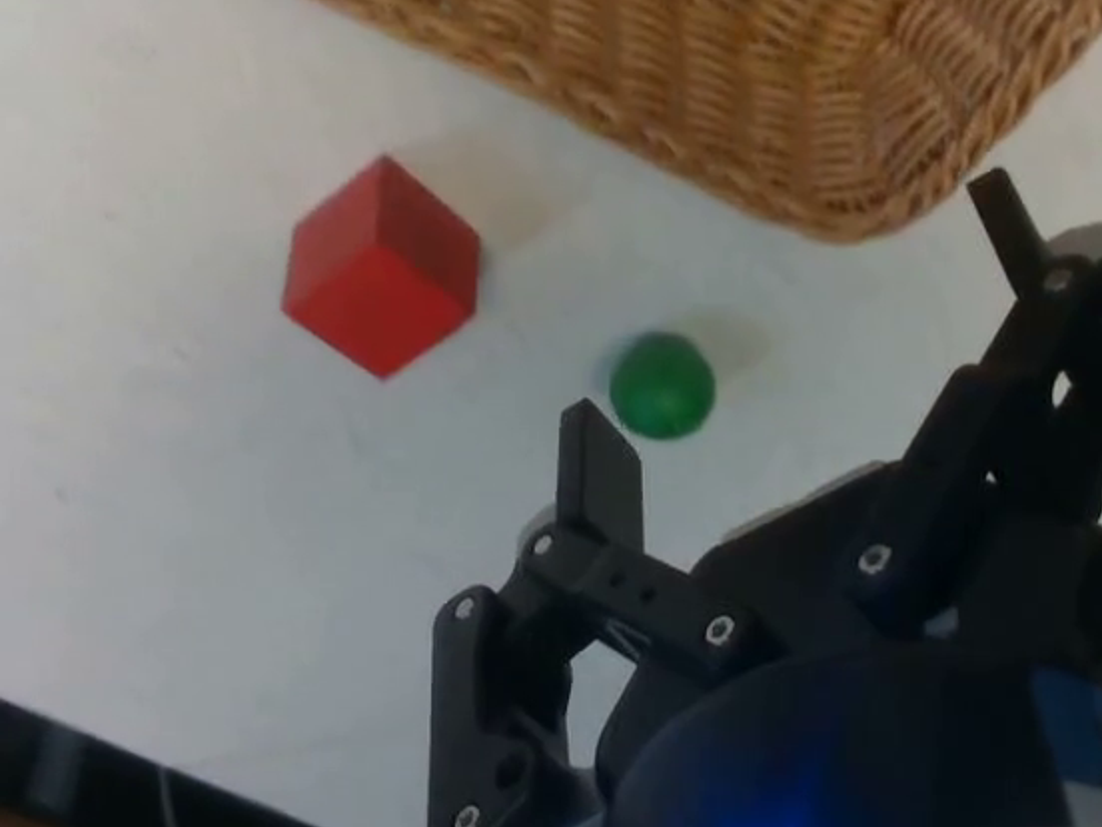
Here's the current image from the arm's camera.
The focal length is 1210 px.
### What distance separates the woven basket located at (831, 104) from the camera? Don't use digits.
forty-one centimetres

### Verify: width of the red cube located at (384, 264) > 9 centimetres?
no

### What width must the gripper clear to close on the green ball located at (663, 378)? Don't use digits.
four centimetres

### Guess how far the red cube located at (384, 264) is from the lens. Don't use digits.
forty-one centimetres

